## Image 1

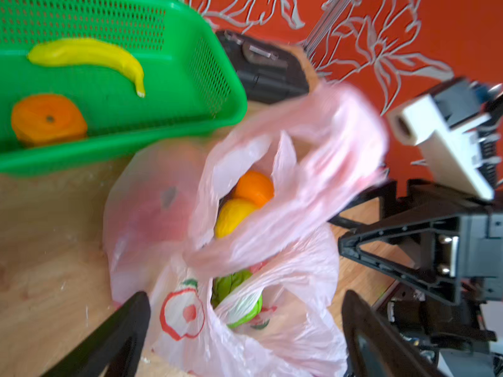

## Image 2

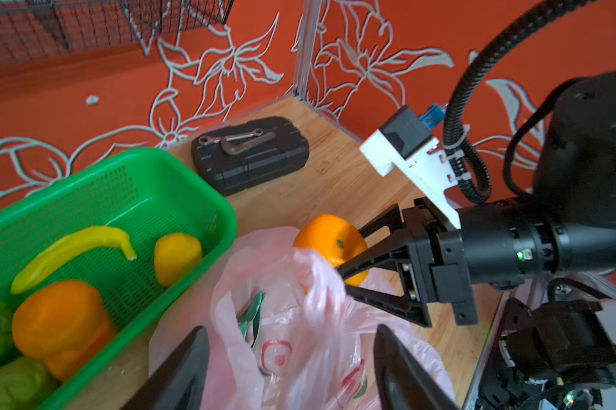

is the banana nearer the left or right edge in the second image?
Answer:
left
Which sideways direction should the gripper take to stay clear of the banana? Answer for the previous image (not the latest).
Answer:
right
